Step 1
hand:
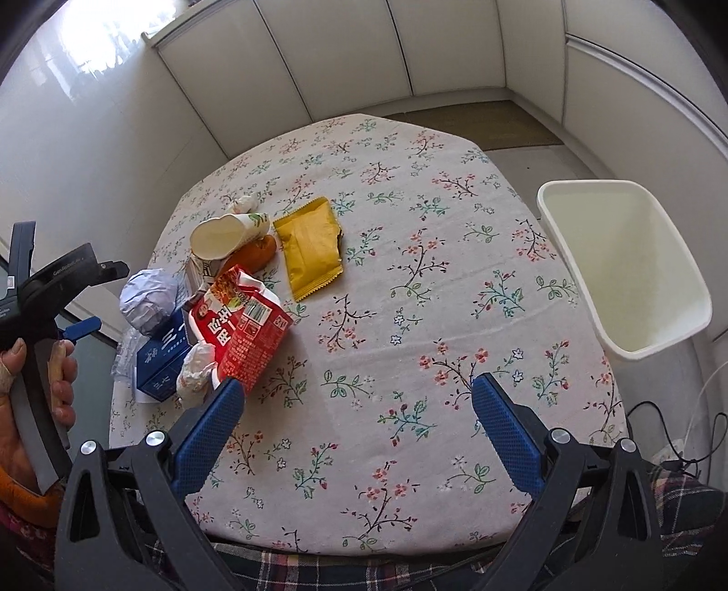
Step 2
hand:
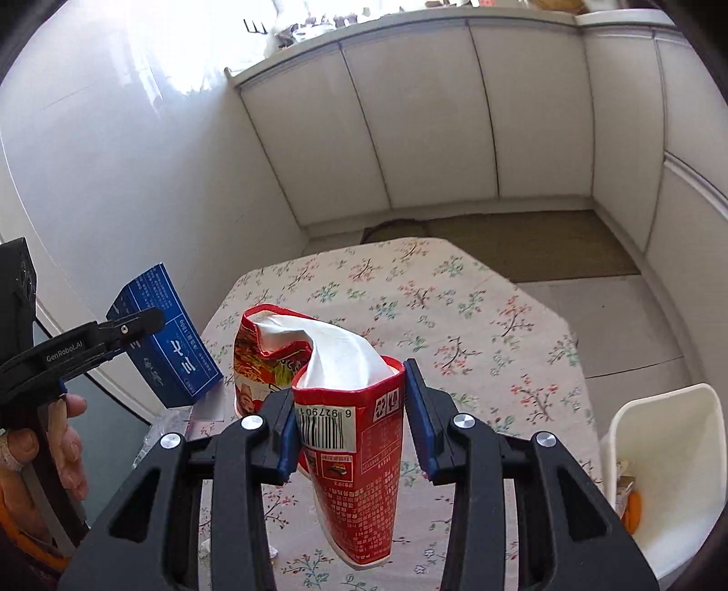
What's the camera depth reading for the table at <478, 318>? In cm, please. The depth is 33.6 centimeters.
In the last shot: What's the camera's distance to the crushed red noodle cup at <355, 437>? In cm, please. Somewhere near 8.3 centimeters.
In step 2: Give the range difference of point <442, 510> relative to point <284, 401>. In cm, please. It's 10.3 centimeters deeper.
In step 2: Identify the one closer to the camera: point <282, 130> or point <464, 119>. Point <464, 119> is the nearer one.
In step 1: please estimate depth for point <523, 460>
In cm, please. About 6.2 centimeters from the camera.
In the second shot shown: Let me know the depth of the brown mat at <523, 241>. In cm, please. Around 79.3 centimeters.
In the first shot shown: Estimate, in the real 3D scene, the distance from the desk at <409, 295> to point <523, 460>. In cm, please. Just about 19.1 centimeters.
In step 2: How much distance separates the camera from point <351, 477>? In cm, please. 8.5 centimeters or so.
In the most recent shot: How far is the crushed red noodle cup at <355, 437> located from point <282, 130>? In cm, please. About 103.1 centimeters apart.
